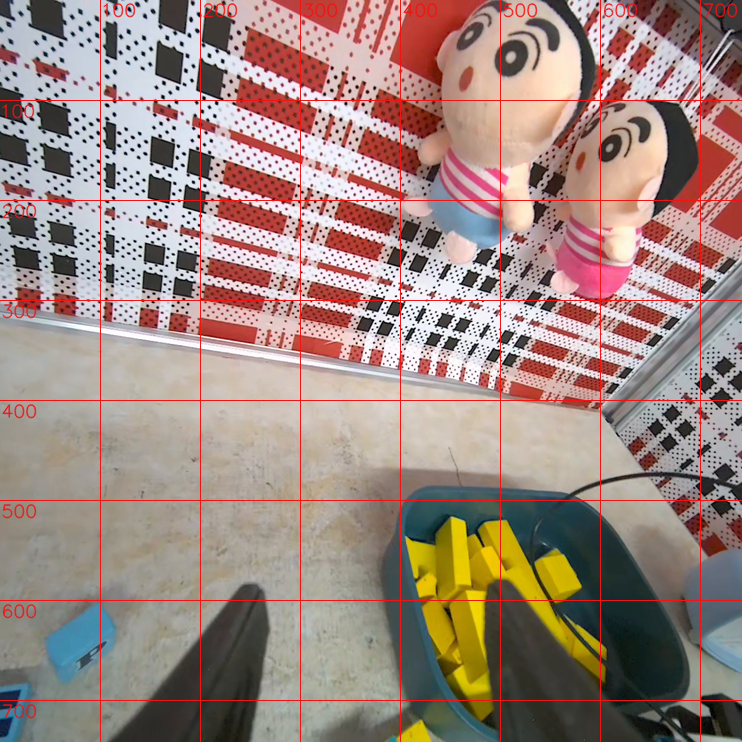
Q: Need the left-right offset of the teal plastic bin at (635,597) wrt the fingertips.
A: Looks like 241 mm to the right.
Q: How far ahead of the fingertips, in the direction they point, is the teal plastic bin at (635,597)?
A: Around 190 mm forward.
